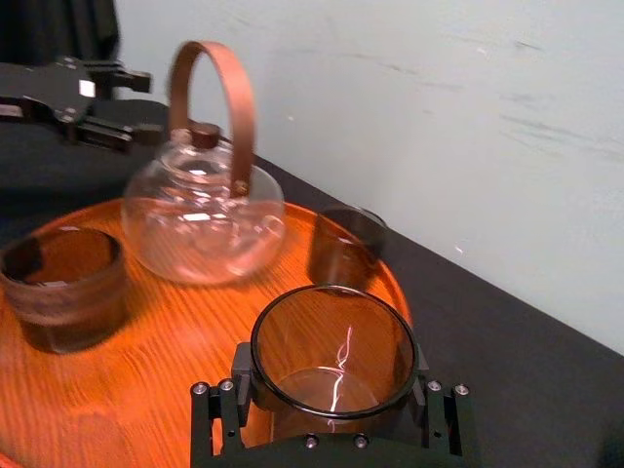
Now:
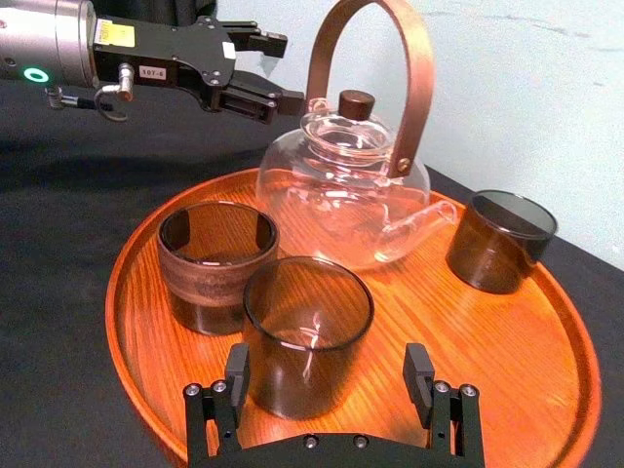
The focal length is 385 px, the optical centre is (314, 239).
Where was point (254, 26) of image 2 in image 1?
[118, 65]
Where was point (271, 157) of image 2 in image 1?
[134, 186]
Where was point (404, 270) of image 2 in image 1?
[265, 281]
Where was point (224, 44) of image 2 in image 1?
[82, 82]
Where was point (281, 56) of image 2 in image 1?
[147, 91]
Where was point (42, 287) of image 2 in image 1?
out of view
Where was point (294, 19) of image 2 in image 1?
hidden
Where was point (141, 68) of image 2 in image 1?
out of view
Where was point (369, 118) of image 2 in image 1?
[220, 146]
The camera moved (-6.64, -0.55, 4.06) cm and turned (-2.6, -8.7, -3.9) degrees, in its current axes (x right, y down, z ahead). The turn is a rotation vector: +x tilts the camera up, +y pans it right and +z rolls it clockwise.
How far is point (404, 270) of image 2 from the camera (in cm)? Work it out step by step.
In image 1: (265, 281)
Lens distortion: small
Without the rotation = (265, 281) rotated by (2.6, 8.7, 3.9) degrees = (322, 262)
Parallax in x = 322 - 404 = -82 px
Pixels from centre = 322 - 314 = 8 px
Depth = (focal length * move right - pixels from centre * move ahead) / parallax = (385 * (-6.64) - 8 * 4.06) / (-82) = (-2556.4 - 32.48) / (-82) = -2588.88 / (-82) = 31.6 cm
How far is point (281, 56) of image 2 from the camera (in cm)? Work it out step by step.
In image 1: (147, 91)
Lens distortion: small
Without the rotation = (147, 91) rotated by (2.6, 8.7, 3.9) degrees = (221, 70)
Parallax in x = 221 - 281 = -60 px
Pixels from centre = 221 - 314 = -93 px
Depth = (focal length * move right - pixels from centre * move ahead) / parallax = (385 * (-6.64) - (-93) * 4.06) / (-60) = (-2556.4 - (-377.58)) / (-60) = -2178.82 / (-60) = 36.3 cm
